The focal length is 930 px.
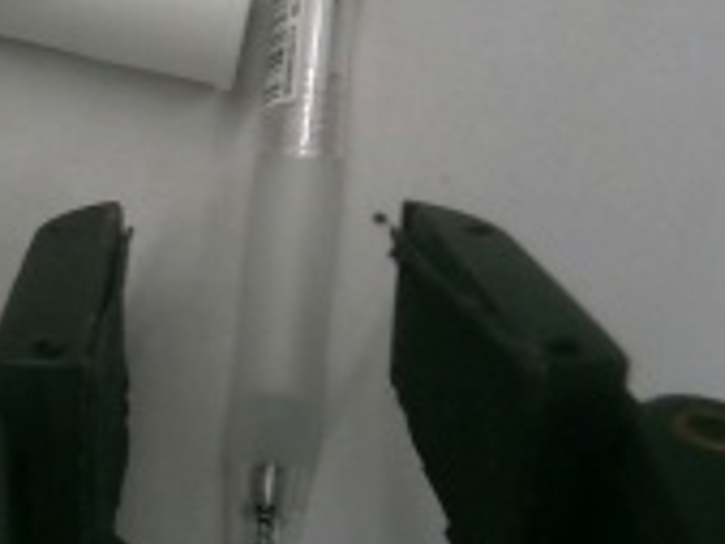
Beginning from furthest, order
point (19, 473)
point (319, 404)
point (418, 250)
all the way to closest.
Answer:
point (319, 404) → point (418, 250) → point (19, 473)

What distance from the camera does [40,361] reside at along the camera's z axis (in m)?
0.068

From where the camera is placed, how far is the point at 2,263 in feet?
0.380

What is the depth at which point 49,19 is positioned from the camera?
11.4cm

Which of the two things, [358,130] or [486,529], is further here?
[358,130]

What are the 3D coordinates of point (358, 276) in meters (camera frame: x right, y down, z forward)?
(-0.001, 0.001, 0.128)

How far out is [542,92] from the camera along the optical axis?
145 mm

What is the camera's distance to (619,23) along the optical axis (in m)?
0.153

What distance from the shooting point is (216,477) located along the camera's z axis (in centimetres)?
11.5

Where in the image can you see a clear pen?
[302, 207]

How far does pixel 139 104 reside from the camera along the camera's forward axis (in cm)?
12.8

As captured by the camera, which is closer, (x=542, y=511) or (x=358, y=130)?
(x=542, y=511)

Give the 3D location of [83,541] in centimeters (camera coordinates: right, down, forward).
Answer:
(-2.2, 2.1, 7.2)

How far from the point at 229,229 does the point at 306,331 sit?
0.017 metres

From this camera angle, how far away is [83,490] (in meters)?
0.071

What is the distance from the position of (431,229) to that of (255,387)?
0.120 feet

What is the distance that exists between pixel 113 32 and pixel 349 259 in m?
0.044

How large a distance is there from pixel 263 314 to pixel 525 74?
56 mm
